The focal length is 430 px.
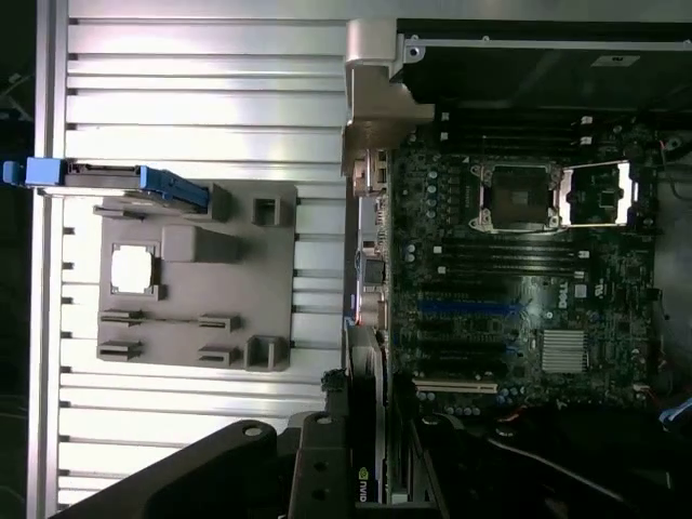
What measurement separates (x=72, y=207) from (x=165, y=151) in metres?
0.126

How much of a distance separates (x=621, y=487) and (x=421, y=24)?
306 mm

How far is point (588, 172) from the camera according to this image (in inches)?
17.32

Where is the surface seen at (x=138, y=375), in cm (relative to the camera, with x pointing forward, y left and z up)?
(48.4, 23.6, -12.7)

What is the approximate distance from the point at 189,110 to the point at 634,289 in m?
0.520

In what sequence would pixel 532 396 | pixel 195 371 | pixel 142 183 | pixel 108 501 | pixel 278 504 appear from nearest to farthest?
pixel 108 501 < pixel 278 504 < pixel 142 183 < pixel 532 396 < pixel 195 371

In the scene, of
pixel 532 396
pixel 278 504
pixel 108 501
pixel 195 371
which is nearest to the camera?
pixel 108 501

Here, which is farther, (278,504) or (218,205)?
(218,205)

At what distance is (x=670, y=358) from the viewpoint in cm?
44.2

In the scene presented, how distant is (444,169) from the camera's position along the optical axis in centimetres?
44.6

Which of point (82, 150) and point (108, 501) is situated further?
point (82, 150)

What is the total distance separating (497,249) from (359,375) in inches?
13.40

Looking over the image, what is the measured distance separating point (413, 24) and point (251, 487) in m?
0.309

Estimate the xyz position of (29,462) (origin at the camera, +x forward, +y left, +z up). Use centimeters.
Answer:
(49.1, 36.8, -23.0)

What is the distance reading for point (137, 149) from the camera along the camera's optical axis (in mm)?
484

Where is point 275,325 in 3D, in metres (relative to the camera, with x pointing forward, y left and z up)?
(0.470, 0.077, -0.067)

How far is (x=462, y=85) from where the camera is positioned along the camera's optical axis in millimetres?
399

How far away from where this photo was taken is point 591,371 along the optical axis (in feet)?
1.452

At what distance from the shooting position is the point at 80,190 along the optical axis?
331 mm

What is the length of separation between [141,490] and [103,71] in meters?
0.545

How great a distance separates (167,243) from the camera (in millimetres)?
331

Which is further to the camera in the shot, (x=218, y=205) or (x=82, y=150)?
(x=82, y=150)

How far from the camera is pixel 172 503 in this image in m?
0.078
